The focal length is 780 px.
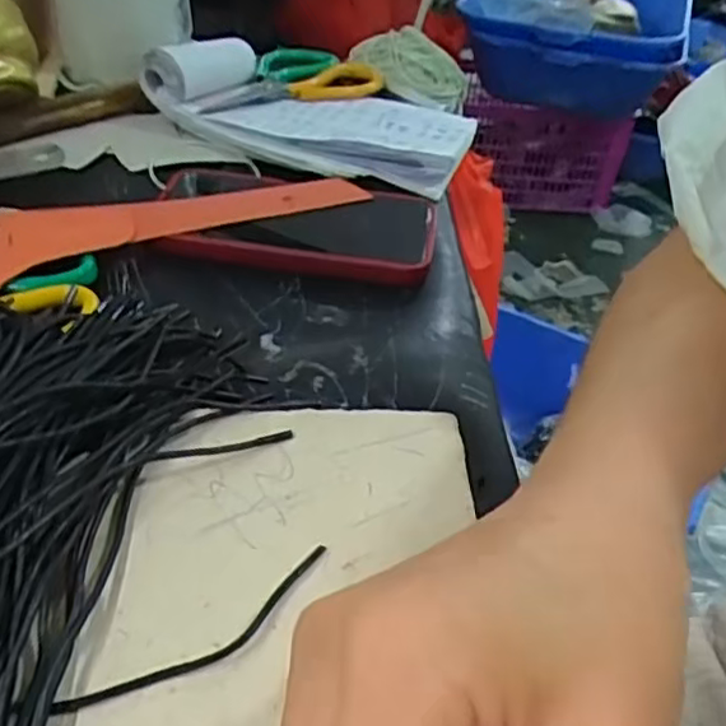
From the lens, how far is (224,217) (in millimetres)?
457

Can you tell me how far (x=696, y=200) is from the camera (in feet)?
0.947

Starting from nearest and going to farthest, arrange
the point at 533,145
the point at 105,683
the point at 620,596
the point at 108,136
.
the point at 620,596 < the point at 105,683 < the point at 108,136 < the point at 533,145

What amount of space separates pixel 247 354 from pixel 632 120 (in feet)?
7.333

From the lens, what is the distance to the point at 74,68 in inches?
24.86

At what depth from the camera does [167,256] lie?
431 millimetres

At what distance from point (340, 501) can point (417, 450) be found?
0.042 m

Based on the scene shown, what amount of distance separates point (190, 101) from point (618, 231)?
6.396 ft

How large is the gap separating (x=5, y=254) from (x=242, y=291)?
125 millimetres

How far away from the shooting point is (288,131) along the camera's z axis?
54.7cm

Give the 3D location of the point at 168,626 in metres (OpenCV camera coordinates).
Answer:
(-0.060, 0.082, 0.242)

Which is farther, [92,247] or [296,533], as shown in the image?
[92,247]

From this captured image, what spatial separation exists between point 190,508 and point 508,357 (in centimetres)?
114.0

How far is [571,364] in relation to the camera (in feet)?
4.545

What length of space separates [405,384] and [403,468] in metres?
0.075

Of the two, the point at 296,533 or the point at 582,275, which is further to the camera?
the point at 582,275

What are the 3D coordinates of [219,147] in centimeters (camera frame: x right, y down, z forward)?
(-10.0, -15.1, 54.4)

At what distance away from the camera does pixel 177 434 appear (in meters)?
0.298

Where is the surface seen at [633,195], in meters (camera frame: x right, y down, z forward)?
(0.856, -0.530, 2.454)

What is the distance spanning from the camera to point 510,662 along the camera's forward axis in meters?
0.132

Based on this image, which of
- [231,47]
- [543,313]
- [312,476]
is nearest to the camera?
[312,476]

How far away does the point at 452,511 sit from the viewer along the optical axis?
0.284 m

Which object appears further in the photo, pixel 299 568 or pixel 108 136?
pixel 108 136
